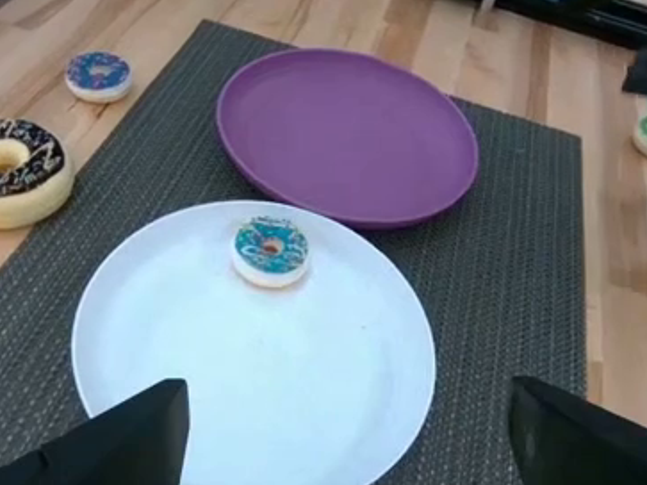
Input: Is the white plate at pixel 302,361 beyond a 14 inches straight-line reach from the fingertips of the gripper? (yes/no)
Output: No
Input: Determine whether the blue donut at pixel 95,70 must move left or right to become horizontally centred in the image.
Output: Right
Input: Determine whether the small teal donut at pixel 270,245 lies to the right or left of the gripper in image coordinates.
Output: Left
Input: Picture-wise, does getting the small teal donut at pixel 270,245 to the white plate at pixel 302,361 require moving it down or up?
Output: Down
